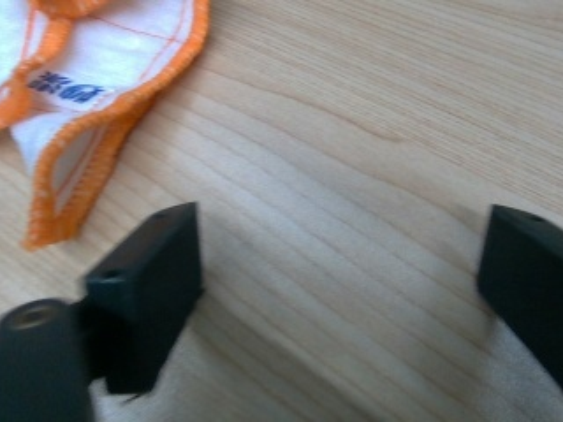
<question>From where this photo was taken, how far away is the cloth at pixel 62,78 (centimeters)? Just the number.</question>
<answer>12.3</answer>
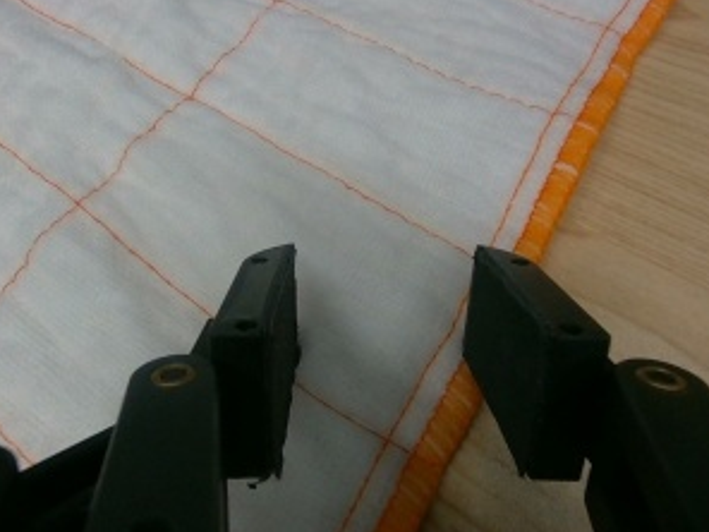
<question>From where this photo was taken, how far away is the spot at 326,526 (centimeters)? Just the number.</question>
<answer>9.5</answer>
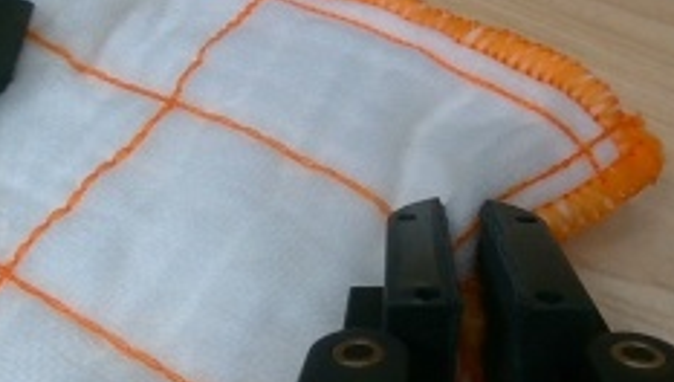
<question>From where this photo was taken, how far away is the cloth at pixel 146,212 (centimeters)? Just the number.</question>
<answer>10.3</answer>
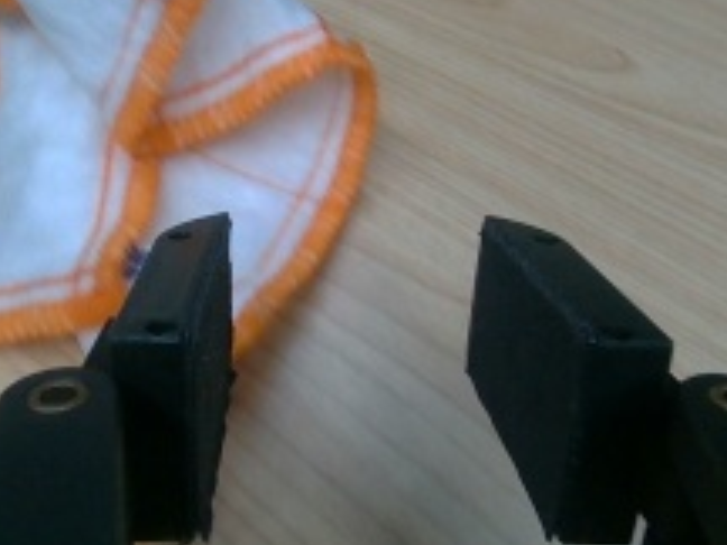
<question>From where this photo was taken, how far away is the cloth at pixel 25,159 (centimeters)? Just the number.</question>
<answer>15.5</answer>
